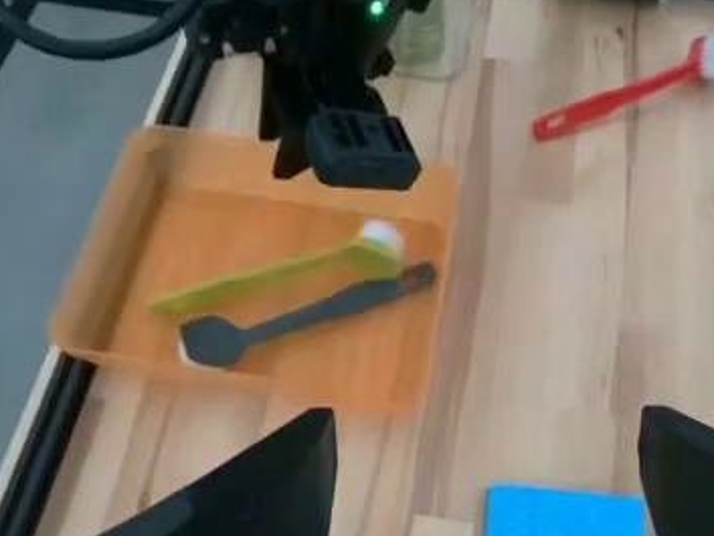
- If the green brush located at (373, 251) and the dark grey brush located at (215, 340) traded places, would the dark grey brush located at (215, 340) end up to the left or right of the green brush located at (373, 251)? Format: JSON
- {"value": "right"}
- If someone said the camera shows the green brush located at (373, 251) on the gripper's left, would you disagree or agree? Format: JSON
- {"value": "agree"}
